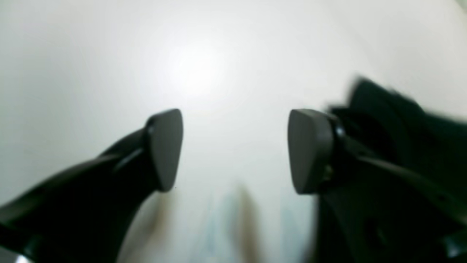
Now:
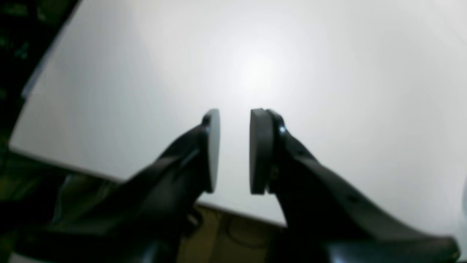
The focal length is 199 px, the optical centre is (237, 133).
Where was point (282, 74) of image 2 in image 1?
[131, 105]
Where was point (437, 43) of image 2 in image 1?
[328, 77]
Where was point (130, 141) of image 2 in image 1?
out of view
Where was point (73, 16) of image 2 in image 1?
out of view
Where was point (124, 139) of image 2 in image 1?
out of view
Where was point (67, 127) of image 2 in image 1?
out of view
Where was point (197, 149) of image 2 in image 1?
on the gripper
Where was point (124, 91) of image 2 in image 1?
out of view
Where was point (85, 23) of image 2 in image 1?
out of view
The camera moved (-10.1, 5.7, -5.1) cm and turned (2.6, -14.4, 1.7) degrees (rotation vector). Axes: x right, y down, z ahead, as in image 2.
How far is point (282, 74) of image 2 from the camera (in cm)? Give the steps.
Match in image 1: (131, 105)
Lens distortion: small
With the camera's turn undone = (131, 105) rotated by (-2.6, 14.4, -1.7) degrees = (188, 118)
Shift in x = 188 - 282 = -94 px
Pixels from centre = 188 - 237 = -49 px
Depth = (focal length * move right - pixels from centre * move ahead) / shift = (199 * (-10.1) - (-49) * (-5.1)) / (-94) = (-2009.9 - 249.9) / (-94) = -2259.8 / (-94) = 24.0 cm
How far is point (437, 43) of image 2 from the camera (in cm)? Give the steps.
Match in image 1: (328, 77)
Lens distortion: too large to triangulate
Estimated depth ≈ 25.2 cm
